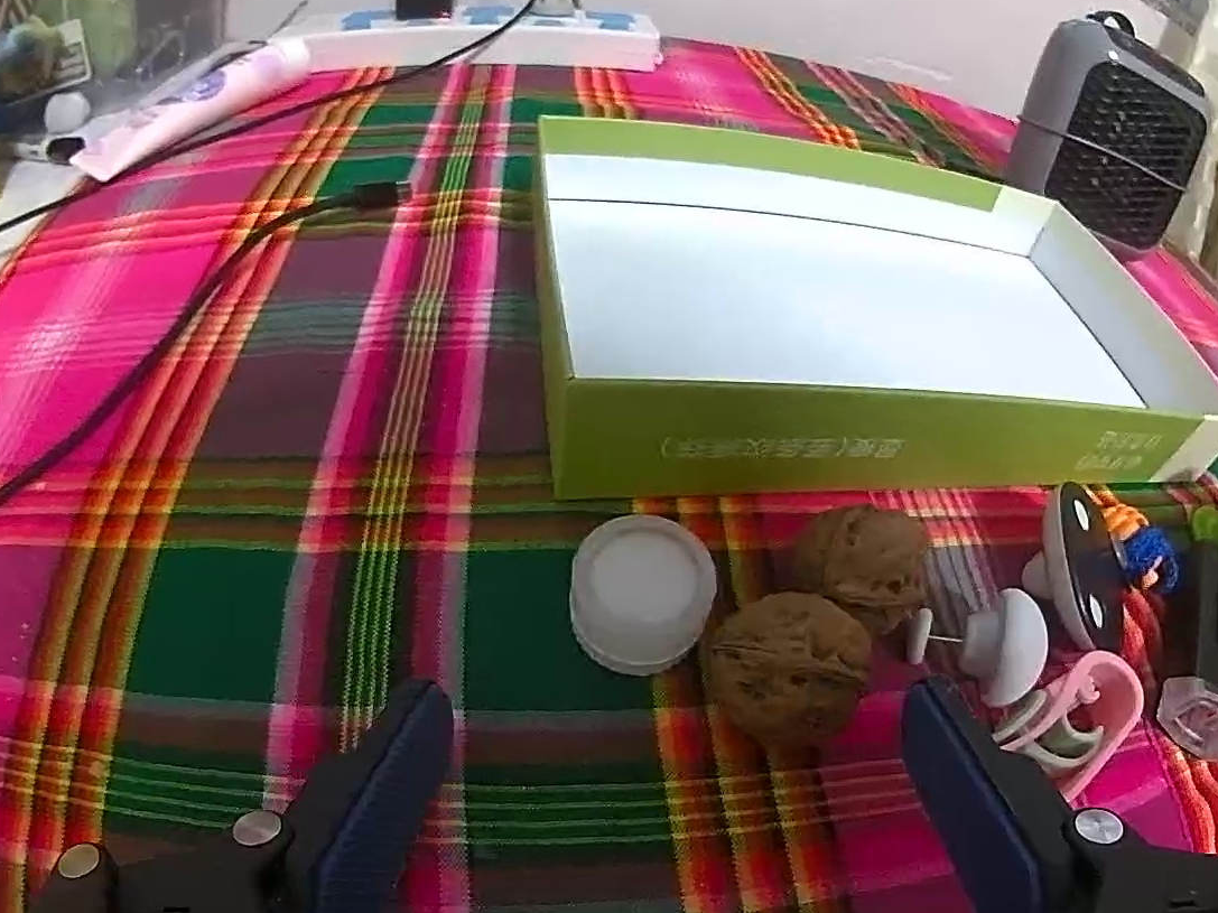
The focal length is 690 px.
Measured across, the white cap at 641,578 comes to 3 cm.
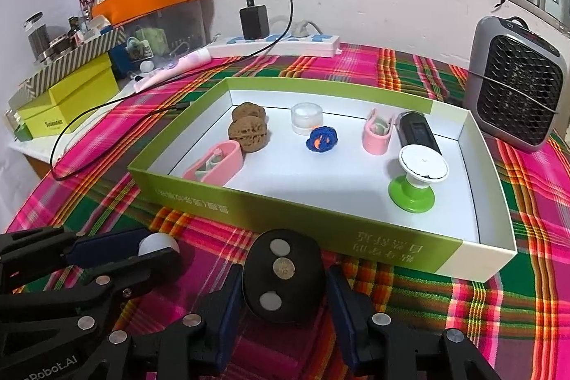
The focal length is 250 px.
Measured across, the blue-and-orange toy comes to 2 cm.
